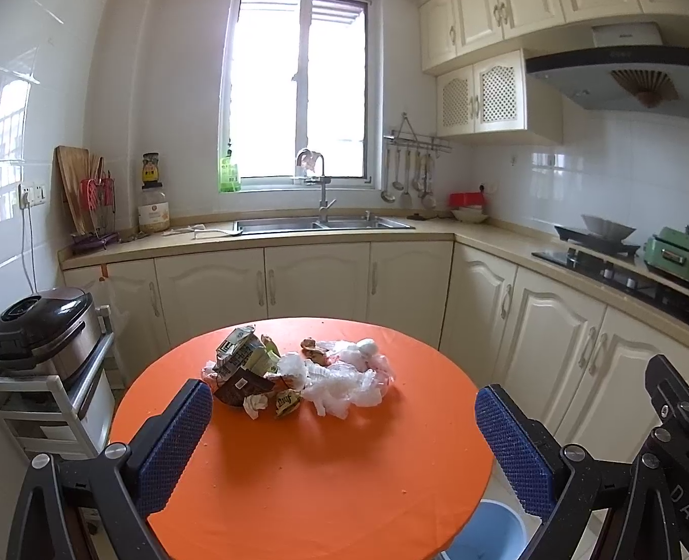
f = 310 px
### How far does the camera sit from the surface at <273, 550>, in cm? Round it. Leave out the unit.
23

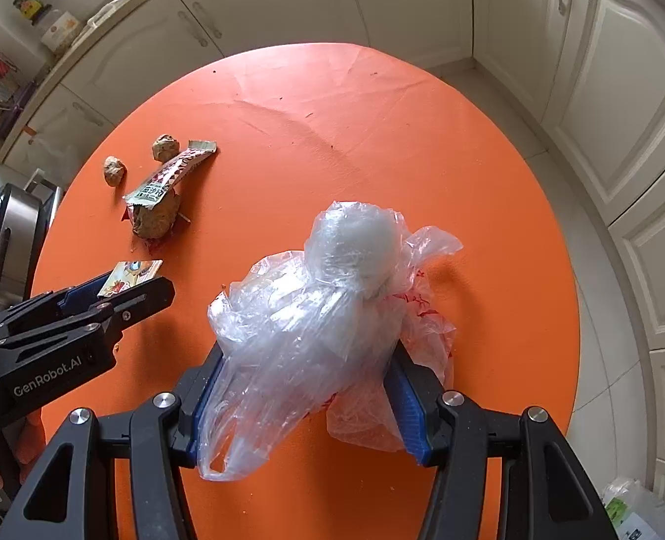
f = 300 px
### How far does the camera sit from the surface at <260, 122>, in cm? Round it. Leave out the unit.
21

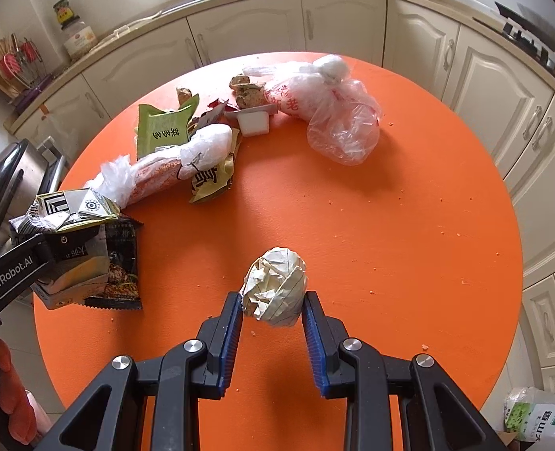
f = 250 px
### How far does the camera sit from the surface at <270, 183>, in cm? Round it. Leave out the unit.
20

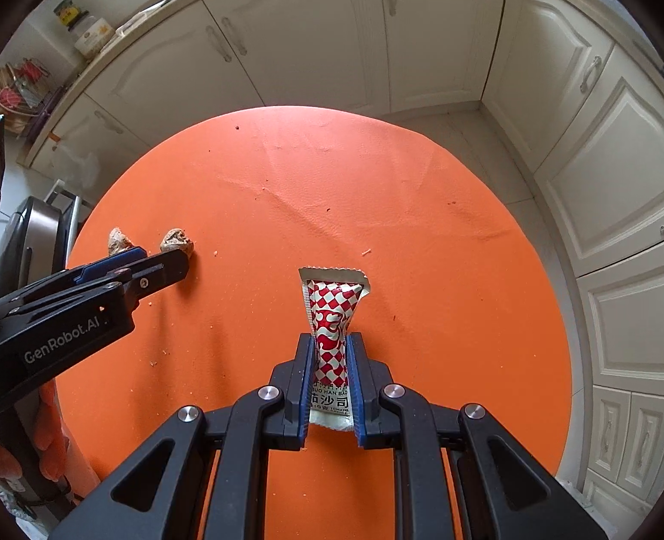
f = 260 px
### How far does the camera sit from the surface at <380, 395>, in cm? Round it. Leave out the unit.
7

